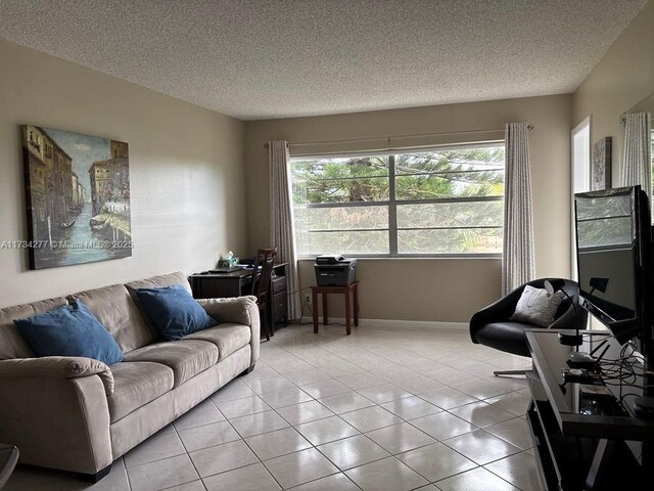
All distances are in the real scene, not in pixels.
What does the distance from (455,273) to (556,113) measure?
1.97 metres

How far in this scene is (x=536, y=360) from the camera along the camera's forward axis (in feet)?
7.48

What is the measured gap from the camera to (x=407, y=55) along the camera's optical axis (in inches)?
142

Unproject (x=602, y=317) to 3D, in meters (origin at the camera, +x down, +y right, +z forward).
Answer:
(0.34, 1.29, 2.28)

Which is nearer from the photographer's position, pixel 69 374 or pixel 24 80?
pixel 69 374

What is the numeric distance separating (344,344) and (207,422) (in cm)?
207

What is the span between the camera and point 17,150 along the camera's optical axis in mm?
3146

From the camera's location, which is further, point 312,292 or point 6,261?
point 312,292

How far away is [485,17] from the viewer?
2953mm

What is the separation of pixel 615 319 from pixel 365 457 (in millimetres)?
1446

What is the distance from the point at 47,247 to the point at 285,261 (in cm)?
294

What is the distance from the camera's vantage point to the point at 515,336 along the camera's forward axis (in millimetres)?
3566

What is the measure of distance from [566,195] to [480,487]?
3653mm

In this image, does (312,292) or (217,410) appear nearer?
(217,410)

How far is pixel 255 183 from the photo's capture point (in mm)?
6117

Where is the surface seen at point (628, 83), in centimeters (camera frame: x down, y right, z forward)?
(-104, 194, 313)

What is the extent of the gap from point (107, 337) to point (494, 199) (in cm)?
409

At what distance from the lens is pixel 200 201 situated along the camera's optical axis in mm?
5191

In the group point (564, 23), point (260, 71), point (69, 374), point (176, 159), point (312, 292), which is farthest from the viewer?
point (312, 292)

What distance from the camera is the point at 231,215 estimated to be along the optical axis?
583cm

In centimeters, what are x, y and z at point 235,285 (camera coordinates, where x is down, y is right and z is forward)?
(40, -90, 481)

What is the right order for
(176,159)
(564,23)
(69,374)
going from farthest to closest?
(176,159)
(564,23)
(69,374)

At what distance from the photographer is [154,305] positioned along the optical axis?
3.74 metres
